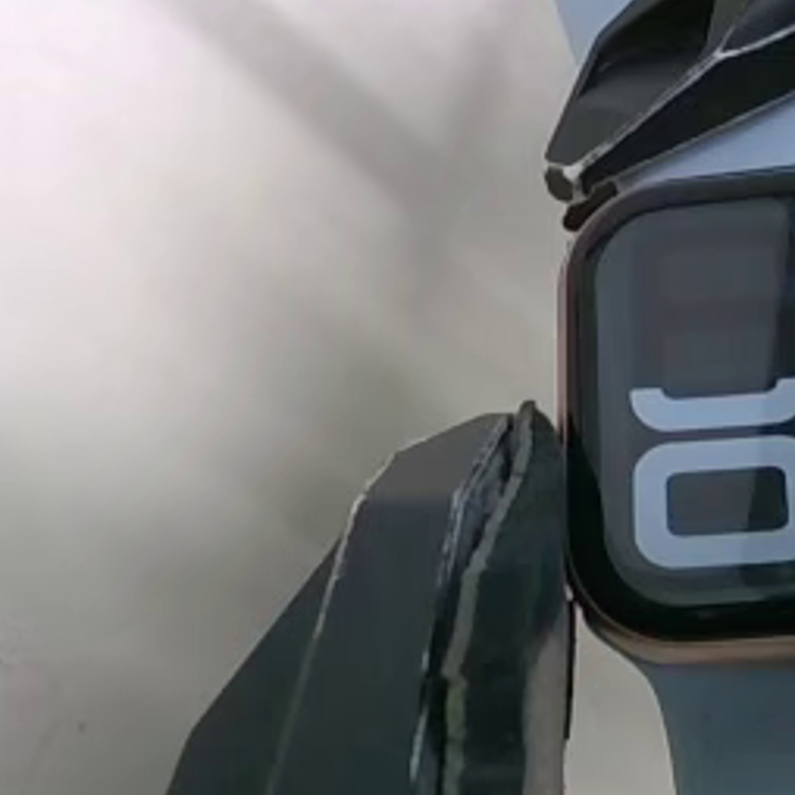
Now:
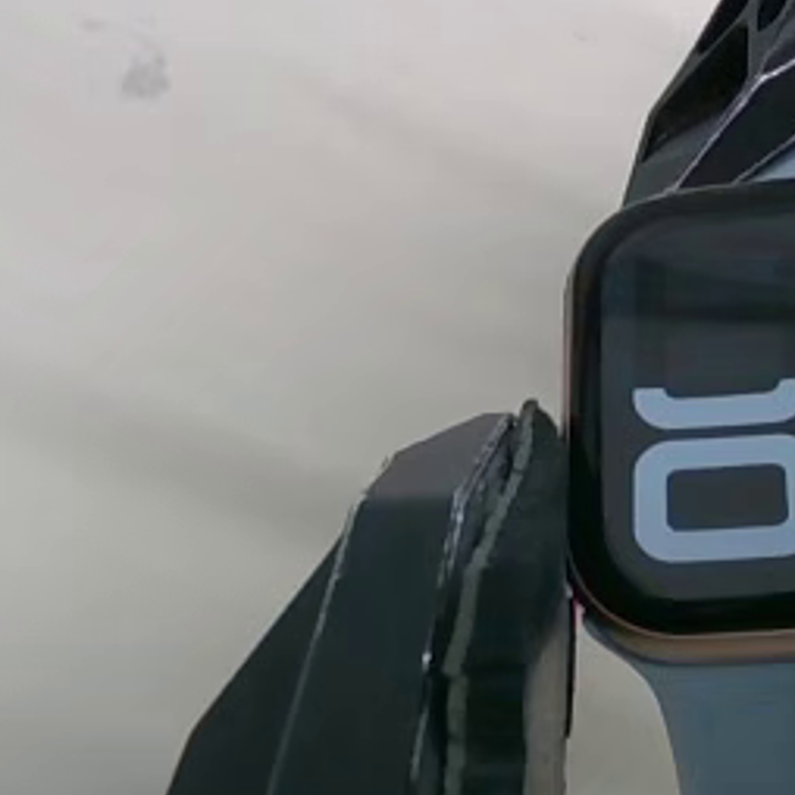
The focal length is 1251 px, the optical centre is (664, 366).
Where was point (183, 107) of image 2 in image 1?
out of view
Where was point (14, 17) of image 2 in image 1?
out of view
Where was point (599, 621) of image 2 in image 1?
on the gripper
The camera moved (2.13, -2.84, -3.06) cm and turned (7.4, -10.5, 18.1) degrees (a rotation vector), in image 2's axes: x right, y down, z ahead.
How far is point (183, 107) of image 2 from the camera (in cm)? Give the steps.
Match in image 1: out of view, so can't triangulate
Estimated depth ≈ 25.3 cm
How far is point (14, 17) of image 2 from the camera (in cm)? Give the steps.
Match in image 1: out of view, so can't triangulate
Estimated depth ≈ 25.1 cm
